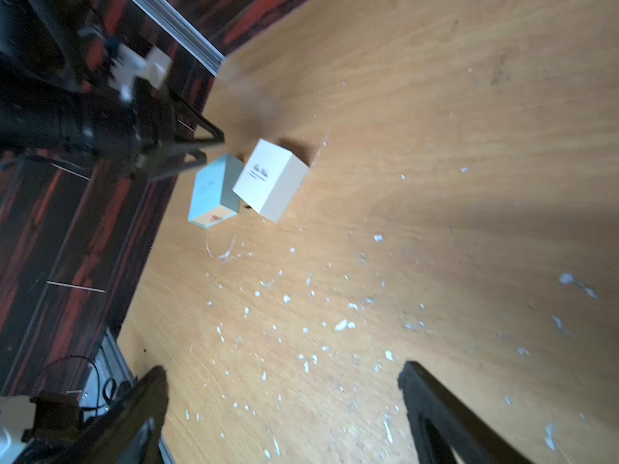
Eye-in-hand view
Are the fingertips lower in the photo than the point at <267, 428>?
No.
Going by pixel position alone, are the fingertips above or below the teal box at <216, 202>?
In the 2D image, the fingertips are below the teal box at <216, 202>.
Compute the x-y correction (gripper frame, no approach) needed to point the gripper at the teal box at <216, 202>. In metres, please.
You'd move 0.095 m to the left and 0.053 m down.
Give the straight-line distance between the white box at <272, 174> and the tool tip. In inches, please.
9.8 in.
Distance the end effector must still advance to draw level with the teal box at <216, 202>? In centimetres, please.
The teal box at <216, 202>: 31.2 cm.
